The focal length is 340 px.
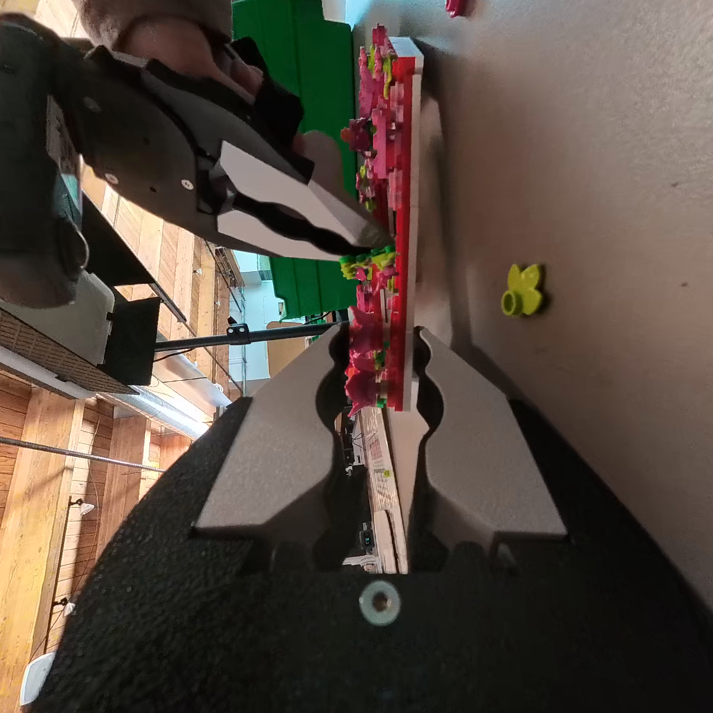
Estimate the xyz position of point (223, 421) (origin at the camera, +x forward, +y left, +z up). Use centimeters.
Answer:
(8.8, 3.3, -1.6)

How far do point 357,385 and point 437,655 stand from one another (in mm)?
99

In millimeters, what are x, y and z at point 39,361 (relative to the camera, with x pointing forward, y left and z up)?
(457, 394, -6)

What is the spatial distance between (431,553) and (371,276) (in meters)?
0.154

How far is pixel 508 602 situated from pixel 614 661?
0.013 m

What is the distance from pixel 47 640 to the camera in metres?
2.797

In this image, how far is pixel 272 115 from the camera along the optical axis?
174 millimetres

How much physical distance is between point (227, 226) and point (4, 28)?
0.340 feet

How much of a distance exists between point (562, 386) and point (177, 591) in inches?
3.40

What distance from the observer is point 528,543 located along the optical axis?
59 millimetres

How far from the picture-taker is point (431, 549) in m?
0.178

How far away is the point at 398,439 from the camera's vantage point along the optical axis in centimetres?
28.6

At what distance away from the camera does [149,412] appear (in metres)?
3.876

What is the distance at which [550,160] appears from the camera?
3.04 inches

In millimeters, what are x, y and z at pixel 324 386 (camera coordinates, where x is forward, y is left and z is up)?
(100, 9, -9)

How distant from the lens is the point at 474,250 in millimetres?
118

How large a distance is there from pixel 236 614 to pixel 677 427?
0.073 meters

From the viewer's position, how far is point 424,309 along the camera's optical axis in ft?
0.593
